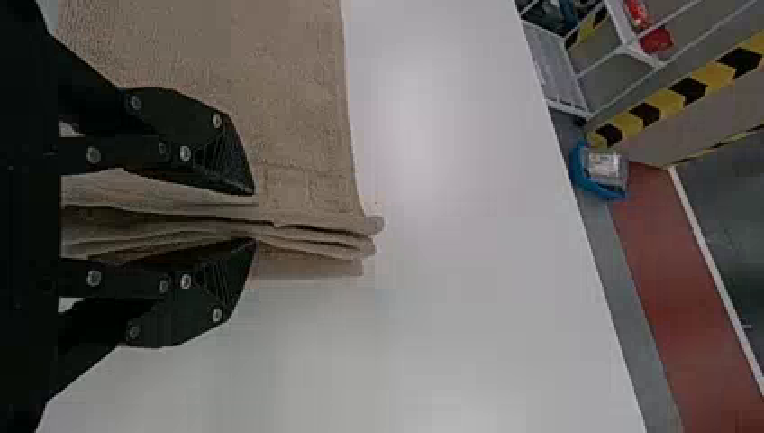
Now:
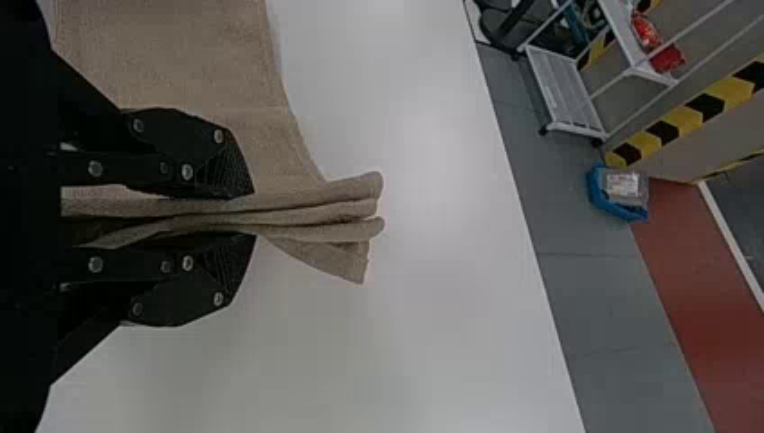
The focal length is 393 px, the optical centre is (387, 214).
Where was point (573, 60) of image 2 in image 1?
[562, 38]
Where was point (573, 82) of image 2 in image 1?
[561, 60]
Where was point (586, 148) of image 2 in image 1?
[570, 127]
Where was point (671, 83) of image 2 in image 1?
[657, 65]
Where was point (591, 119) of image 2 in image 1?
[577, 98]
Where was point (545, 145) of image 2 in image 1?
hidden
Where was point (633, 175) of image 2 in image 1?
[614, 156]
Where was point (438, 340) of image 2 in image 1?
[489, 272]
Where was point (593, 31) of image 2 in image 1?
[583, 10]
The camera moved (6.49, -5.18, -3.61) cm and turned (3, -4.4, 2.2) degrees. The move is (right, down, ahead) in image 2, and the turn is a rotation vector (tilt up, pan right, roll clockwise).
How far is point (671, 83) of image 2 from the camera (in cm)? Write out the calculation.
Match in image 1: (657, 65)
Lens distortion: small
Without the rotation = (657, 65) rotated by (-3, 4.4, -2.2) degrees = (692, 69)
Parallax in x = 692 - 671 = 21 px
Pixels from centre = 692 - 387 = 305 px
Depth = (focal length × move right - pixels from centre × move ahead) / parallax = (393 × 6.49 - 305 × (-3.61)) / 21 = (2550.57 - (-1101.05)) / 21 = 3651.62 / 21 = 173.9 cm
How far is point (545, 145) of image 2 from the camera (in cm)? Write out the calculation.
Match in image 1: hidden, so can't triangulate
Depth ≈ 193.7 cm
